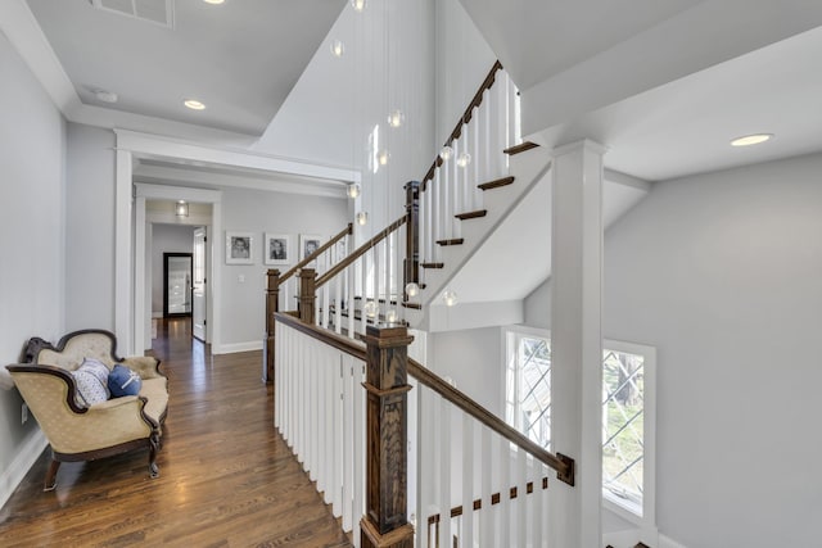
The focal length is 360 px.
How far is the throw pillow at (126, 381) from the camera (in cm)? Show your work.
Endpoints: (107, 381), (141, 381)
Actual size ~ 24.2 cm
Apparent size = 141 - 107 = 34 px
Depth = focal length * actual size / apparent size = 360 * 24.2 / 34 = 256.2 cm
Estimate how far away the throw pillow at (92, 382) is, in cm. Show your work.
Endpoints: (88, 357), (88, 407)
Actual size ~ 32.0 cm
Apparent size = 407 - 357 = 50 px
Depth = focal length * actual size / apparent size = 360 * 32.0 / 50 = 230.4 cm
